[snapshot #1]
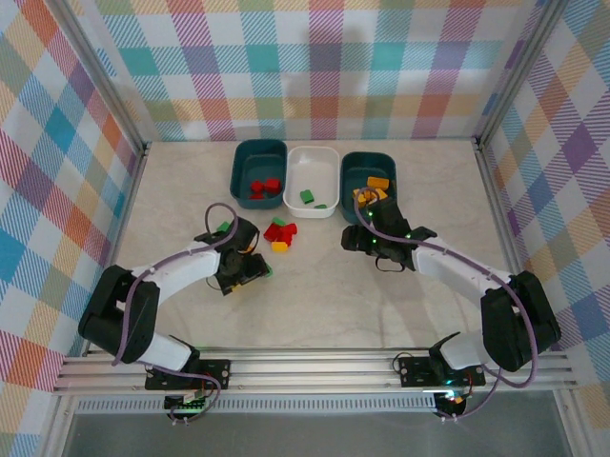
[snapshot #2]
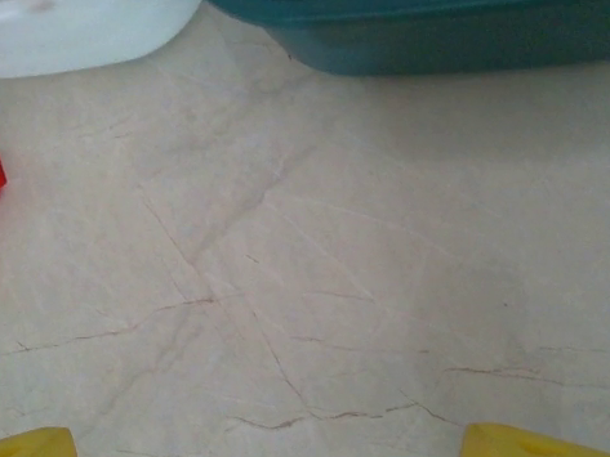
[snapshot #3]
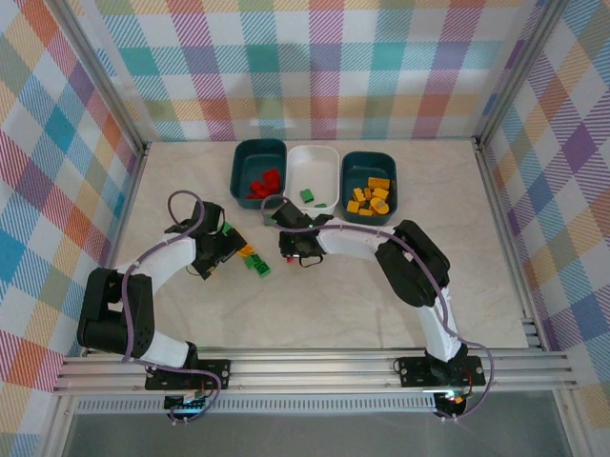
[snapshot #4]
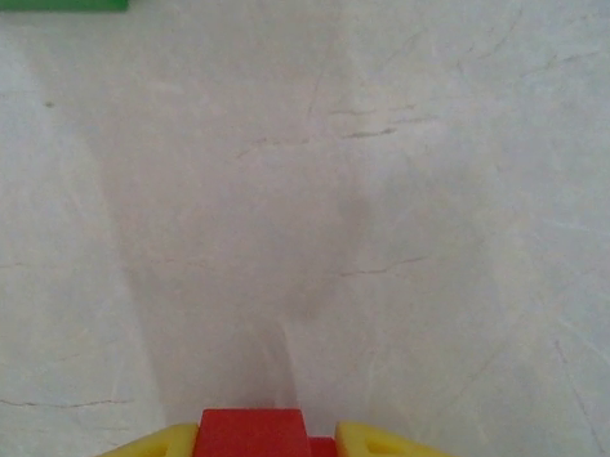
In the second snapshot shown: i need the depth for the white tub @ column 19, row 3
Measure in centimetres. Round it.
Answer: 15
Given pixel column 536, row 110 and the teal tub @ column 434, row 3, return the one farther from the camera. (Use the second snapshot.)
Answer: pixel column 536, row 110
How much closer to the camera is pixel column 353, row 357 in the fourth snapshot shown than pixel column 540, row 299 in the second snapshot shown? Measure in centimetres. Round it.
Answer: 6
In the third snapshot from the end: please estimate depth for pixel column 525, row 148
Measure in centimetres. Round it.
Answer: 17
